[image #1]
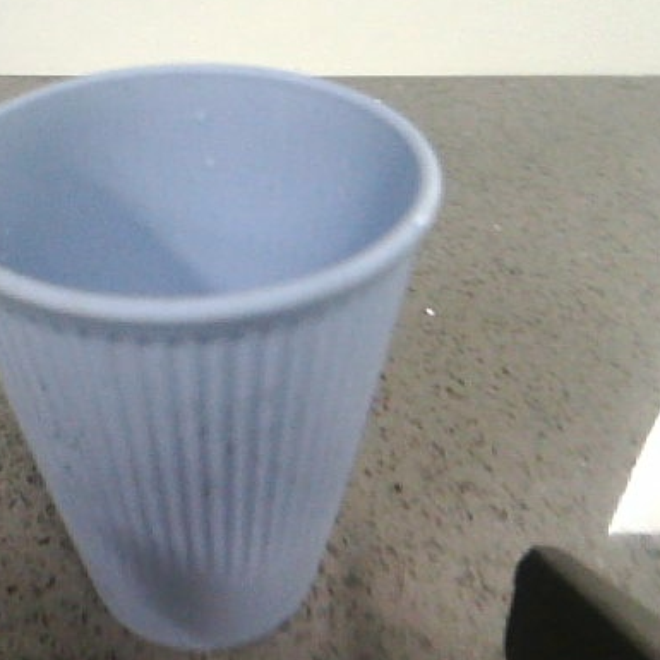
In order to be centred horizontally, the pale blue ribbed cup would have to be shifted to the right.
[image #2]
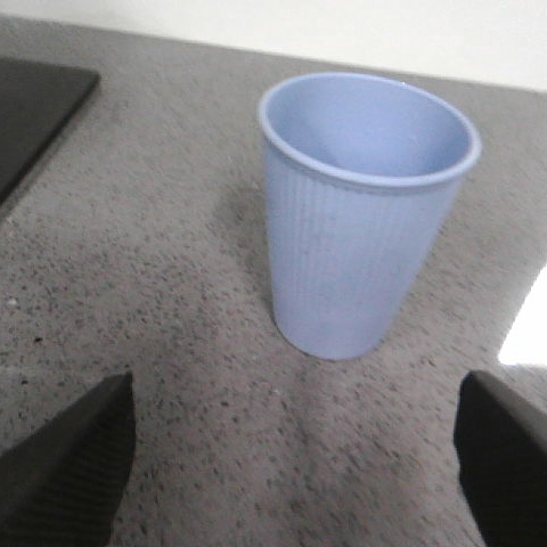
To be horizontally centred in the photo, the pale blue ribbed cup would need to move left.
